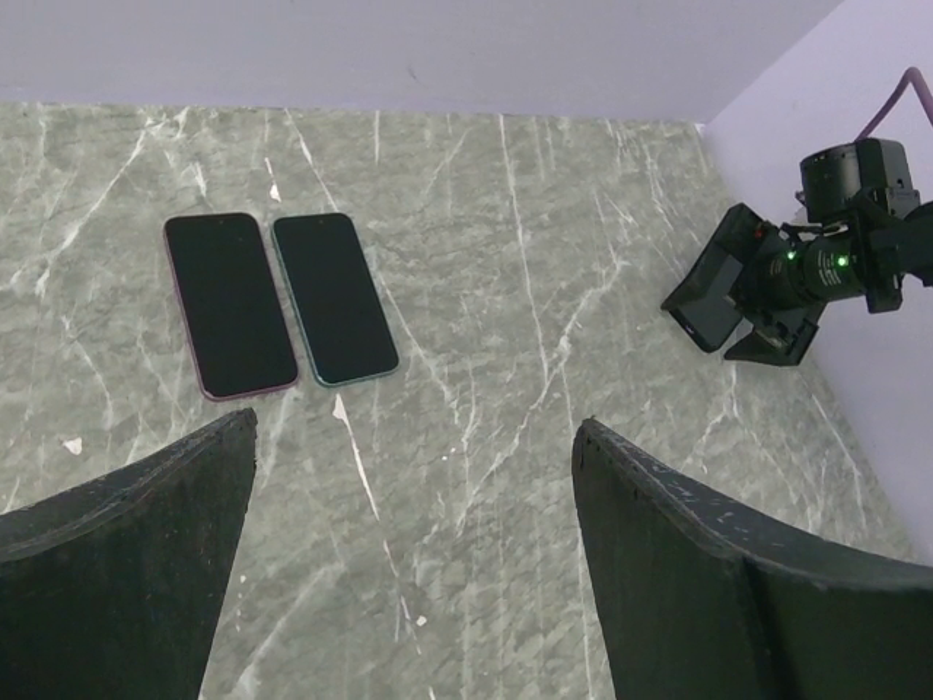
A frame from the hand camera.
The lateral shift required before the jaws line up with the phone at pixel (215,247) is 16.7 centimetres left.
Ignoring sideways offset, the phone at pixel (215,247) is ahead of the fingertips along the gripper's axis by 28.2 centimetres.
